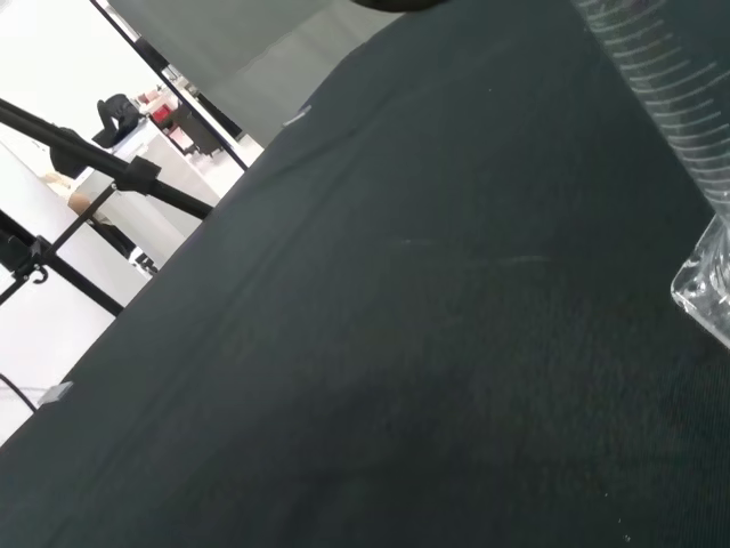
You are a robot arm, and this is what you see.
(1) Compute the depth of the point at [1, 109] in camera coordinates.
(A) 1.983 m
(B) 1.209 m
(C) 0.737 m
(D) 0.449 m
Solution: (C)
(2) Compute the depth of the point at [504, 510] in camera coordinates.
(A) 0.182 m
(B) 0.088 m
Solution: (A)
(3) Compute the depth of the point at [129, 422] in camera coordinates.
(A) 1.488 m
(B) 0.793 m
(C) 0.422 m
Solution: (C)
(4) Compute the depth of the point at [11, 79] in camera coordinates.
(A) 9.362 m
(B) 3.142 m
(C) 16.159 m
(D) 5.423 m
Solution: (D)
(5) Compute the depth of the point at [549, 313] in camera coordinates.
(A) 0.232 m
(B) 0.397 m
(C) 0.677 m
Solution: (A)
(6) Compute the depth of the point at [461, 377] in camera coordinates.
(A) 0.238 m
(B) 0.512 m
Solution: (A)
(7) distance from camera to the point at [664, 372]?
(A) 0.182 m
(B) 0.115 m
Solution: (A)
